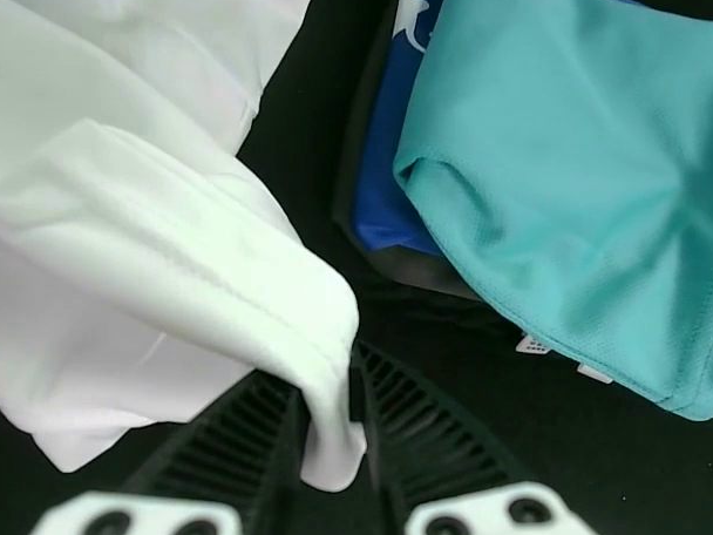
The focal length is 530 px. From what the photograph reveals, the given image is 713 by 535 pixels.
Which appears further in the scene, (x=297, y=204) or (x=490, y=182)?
(x=297, y=204)

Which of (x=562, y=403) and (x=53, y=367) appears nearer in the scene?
(x=53, y=367)

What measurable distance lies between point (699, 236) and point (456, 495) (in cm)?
17.4

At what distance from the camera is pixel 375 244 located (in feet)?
0.667

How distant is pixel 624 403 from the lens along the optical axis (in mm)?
257

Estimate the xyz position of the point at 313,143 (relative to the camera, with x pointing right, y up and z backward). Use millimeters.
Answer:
(-19, 54, -234)

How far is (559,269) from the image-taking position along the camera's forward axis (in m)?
0.195

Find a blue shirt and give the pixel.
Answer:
(393,160)

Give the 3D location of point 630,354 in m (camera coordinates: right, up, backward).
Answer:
(0.098, -0.031, -0.193)

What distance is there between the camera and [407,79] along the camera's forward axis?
0.209 m

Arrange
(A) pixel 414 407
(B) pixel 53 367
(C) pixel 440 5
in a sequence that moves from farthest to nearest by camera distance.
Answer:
(C) pixel 440 5 → (B) pixel 53 367 → (A) pixel 414 407

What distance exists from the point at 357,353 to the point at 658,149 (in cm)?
15.5

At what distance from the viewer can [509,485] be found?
8.2 cm

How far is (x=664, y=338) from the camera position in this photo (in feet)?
0.640

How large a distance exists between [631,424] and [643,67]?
16.2 centimetres

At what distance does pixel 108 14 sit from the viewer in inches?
8.18

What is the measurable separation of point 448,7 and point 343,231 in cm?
9.7

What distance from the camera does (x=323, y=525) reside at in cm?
21.9
